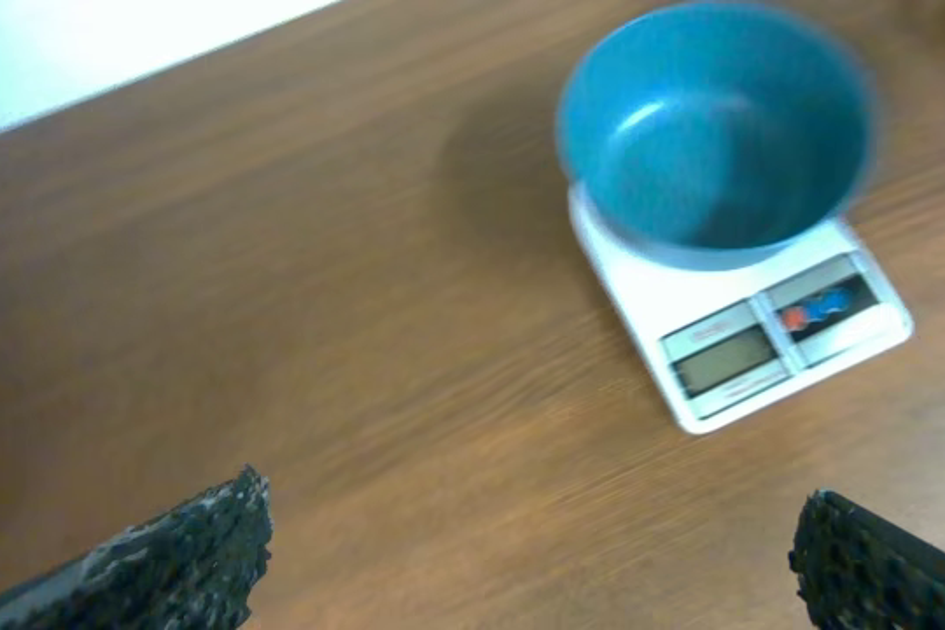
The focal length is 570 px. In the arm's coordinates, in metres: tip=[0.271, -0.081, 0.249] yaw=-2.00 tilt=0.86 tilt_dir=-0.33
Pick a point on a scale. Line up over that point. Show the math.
Scale: pixel (748, 331)
Where the gripper would land: (586, 543)
Offset right in the image ≈ 0.102 m
Offset up in the image ≈ 0.120 m
Image right, in the arm's axes = (cos(yaw), sin(yaw)) = (cos(-2.00), sin(-2.00)) = (-0.416, -0.909)
Image up, in the arm's axes = (-sin(yaw), cos(yaw)) = (0.909, -0.416)
Move = offset right × image right + offset up × image up = 0.102 × (-0.416, -0.909) + 0.120 × (0.909, -0.416) = (0.067, -0.143) m
Goal = tip + move = (0.271, -0.081) + (0.067, -0.143) = (0.338, -0.224) m
Length of the move = √(0.067² + (-0.143)²) = 0.158 m
Lined up before the move (within 0.02 m)? 0.158 ≥ 0.02, so no
